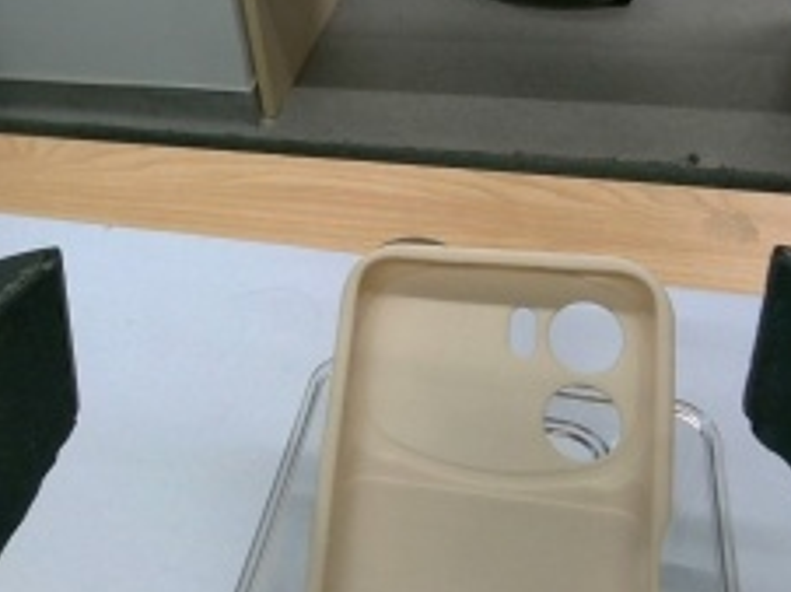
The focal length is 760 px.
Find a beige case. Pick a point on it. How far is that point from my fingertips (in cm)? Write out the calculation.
Where the fingertips would meet: pixel (404, 274), depth ≈ 11.2 cm
Beige case: pixel (488, 537), depth ≈ 17.8 cm
Forward = object depth − fingertip depth = 17.8 − 11.2 = 6.6 cm
Right of the fingertips ≈ 2.5 cm
Down from the fingertips ≈ 6.6 cm
Distance = √(forward² + right² + down²) = √(6.6² + 2.5² + 6.6²) = 9.7 cm
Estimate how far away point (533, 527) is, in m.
0.18
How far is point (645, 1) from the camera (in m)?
1.91
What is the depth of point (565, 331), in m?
0.20
